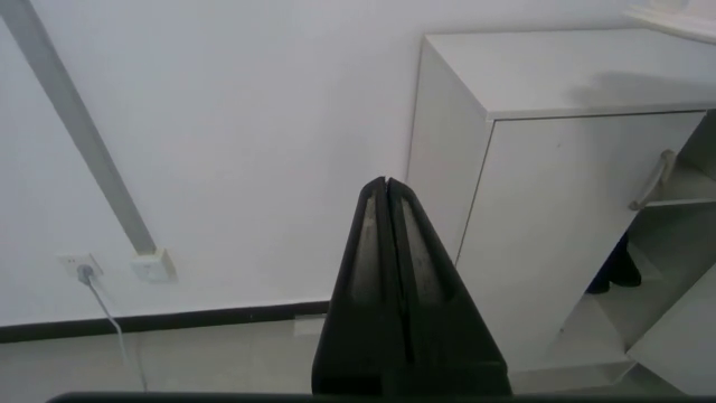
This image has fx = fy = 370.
depth to the spot at pixel (625, 357)	87.0 cm
d(the spot at pixel (625, 357), the spot at pixel (178, 338))	116.6 cm
estimated 3D distance, the spot at pixel (648, 222) to the spot at pixel (128, 346)	135.8 cm
more distant: the spot at pixel (648, 222) or the spot at pixel (125, 315)	the spot at pixel (125, 315)
lens-to-spot at pixel (128, 346) distance	102.4 cm
closer to camera (the spot at pixel (408, 130) vs the spot at pixel (178, 338))	the spot at pixel (408, 130)
the spot at pixel (165, 234) distance from lens	83.0 cm
est. distance the spot at pixel (125, 315) to the spot at pixel (165, 234)	35.6 cm
